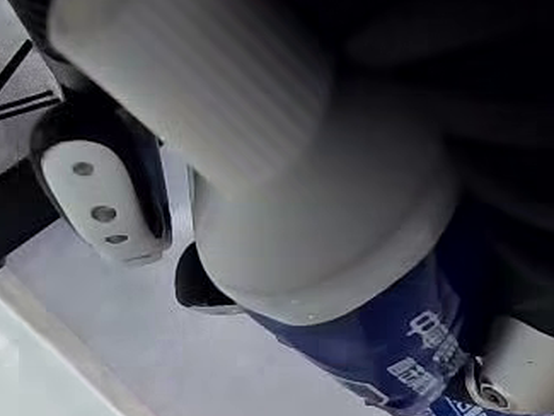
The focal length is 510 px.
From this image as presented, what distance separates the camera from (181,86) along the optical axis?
0.06 meters

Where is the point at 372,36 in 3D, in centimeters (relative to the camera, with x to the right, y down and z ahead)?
(1.0, -1.8, 5.8)

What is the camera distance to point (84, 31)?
58 millimetres

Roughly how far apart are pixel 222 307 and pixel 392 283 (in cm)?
6.5

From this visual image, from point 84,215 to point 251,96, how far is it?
0.207 feet

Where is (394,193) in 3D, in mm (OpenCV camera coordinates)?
(15, -2, 67)

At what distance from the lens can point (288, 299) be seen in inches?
3.04

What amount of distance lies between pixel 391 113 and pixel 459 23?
0.01 metres

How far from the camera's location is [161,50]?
57 millimetres

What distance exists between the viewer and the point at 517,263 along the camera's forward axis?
0.07 metres

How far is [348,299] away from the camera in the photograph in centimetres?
7.7

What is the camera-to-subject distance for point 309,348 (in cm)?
9.3

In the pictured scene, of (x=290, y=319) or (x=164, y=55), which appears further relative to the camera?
(x=290, y=319)

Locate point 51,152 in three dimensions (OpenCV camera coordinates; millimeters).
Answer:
(-37, -8, 95)

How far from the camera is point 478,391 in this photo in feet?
0.34

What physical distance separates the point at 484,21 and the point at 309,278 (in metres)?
0.04

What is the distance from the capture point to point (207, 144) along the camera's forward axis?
6.5 cm

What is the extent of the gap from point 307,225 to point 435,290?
1.05 inches

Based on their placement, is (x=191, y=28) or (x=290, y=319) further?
(x=290, y=319)

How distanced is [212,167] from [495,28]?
0.116 feet
